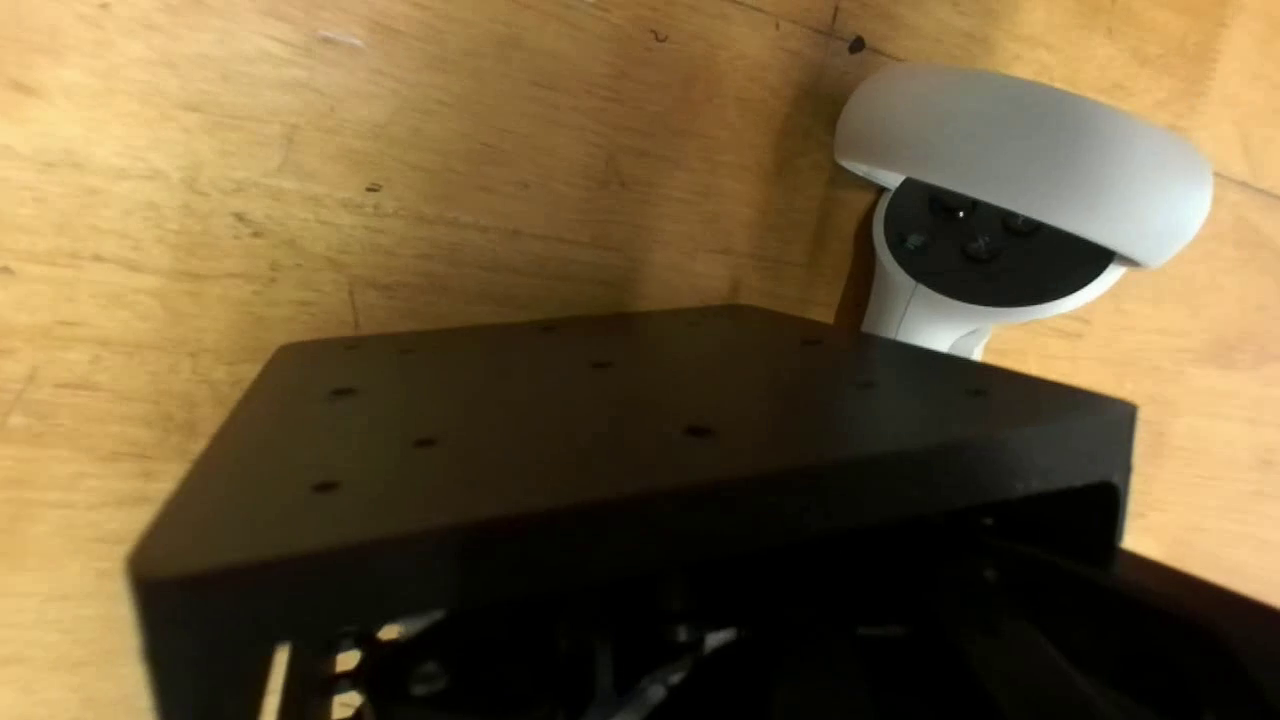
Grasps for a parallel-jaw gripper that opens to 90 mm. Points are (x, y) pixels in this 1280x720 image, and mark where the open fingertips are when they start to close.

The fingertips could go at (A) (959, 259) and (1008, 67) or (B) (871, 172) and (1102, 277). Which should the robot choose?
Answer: A

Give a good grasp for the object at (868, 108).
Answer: [[964, 275], [1051, 81]]

